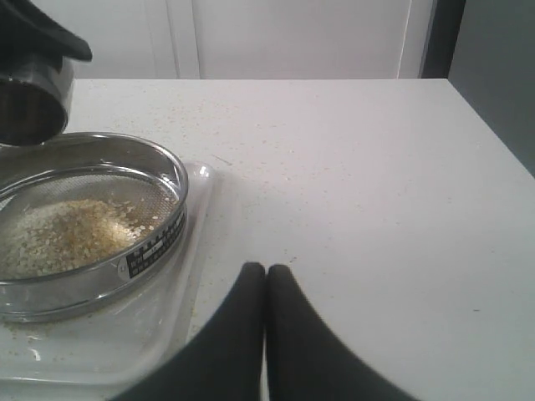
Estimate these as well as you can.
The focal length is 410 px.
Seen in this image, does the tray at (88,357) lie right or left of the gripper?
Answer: left
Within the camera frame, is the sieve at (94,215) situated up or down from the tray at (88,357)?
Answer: up
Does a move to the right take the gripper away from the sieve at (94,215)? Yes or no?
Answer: yes
